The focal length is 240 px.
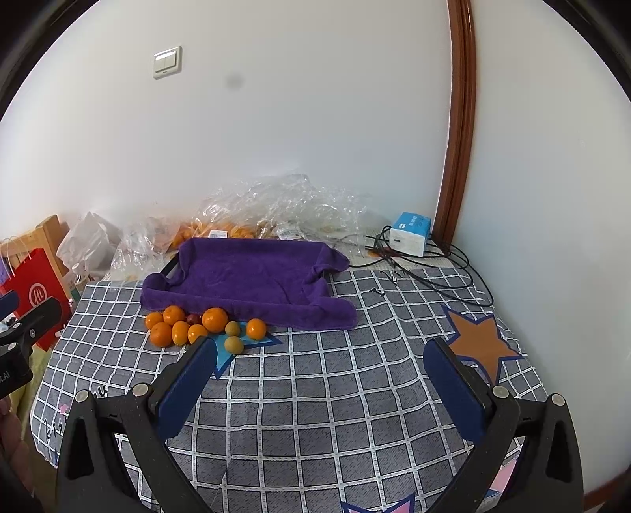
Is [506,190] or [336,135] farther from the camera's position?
[336,135]

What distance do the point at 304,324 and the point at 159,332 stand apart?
232 mm

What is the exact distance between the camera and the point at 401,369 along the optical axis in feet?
0.984

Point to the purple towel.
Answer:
(252, 276)

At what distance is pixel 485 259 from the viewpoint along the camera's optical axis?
1.681ft

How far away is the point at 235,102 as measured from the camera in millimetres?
480

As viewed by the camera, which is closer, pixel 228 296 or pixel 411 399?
pixel 411 399

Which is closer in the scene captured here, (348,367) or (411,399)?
(411,399)

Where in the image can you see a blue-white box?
(410, 233)

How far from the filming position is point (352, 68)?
1.487ft

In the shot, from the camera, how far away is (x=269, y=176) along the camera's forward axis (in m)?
0.596

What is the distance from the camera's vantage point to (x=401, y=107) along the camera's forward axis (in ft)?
1.683

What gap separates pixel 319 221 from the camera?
1.949 ft

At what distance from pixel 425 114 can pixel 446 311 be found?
515mm

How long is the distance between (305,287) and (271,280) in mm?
68

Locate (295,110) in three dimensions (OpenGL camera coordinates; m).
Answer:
(-0.061, 0.391, -0.510)

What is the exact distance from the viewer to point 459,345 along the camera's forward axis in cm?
33.2

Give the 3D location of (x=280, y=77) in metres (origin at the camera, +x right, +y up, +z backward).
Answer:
(-0.095, 0.470, -0.456)

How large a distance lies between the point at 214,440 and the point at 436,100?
2.780ft
